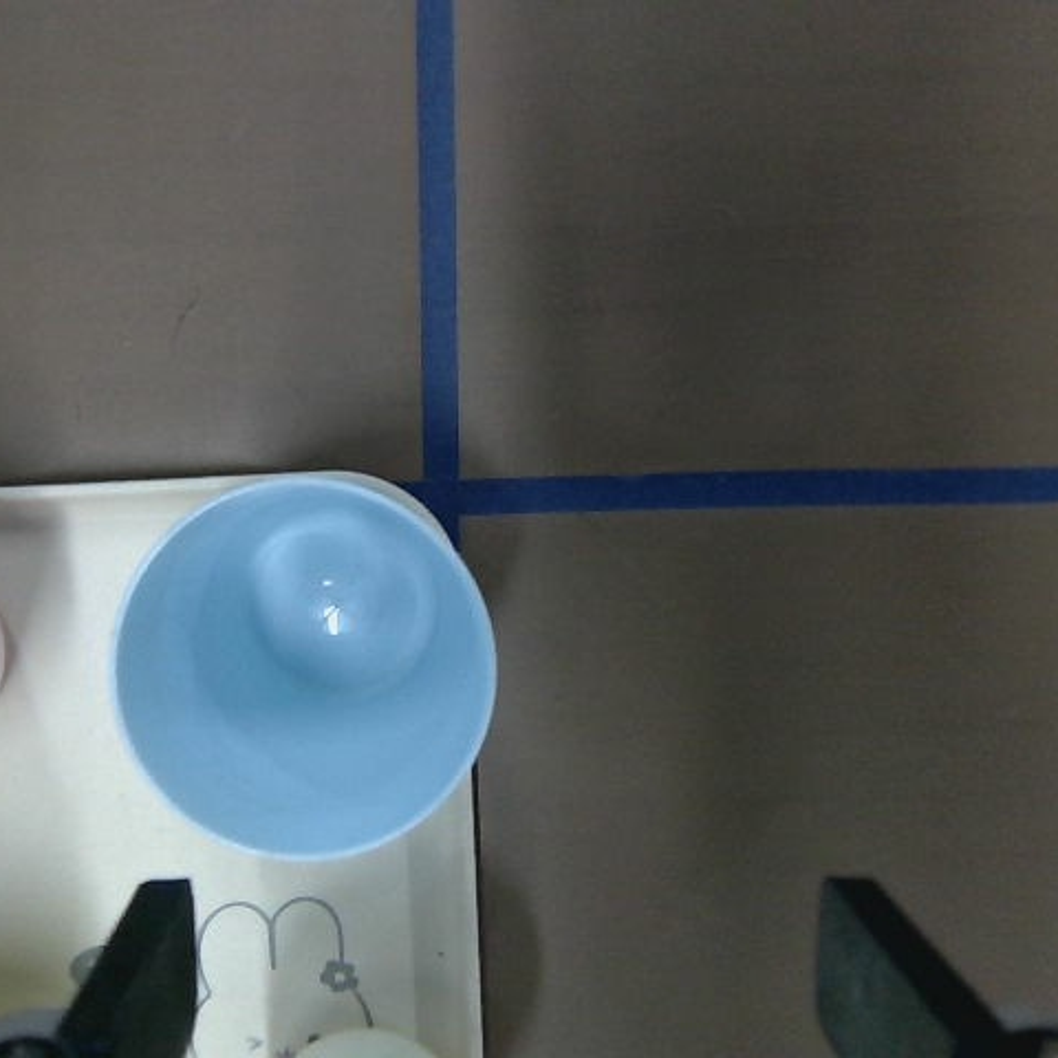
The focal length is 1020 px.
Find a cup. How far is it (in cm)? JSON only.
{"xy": [307, 649], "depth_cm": 28.5}
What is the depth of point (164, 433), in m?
0.28
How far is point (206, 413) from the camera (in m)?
0.28
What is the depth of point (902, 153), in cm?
27.3
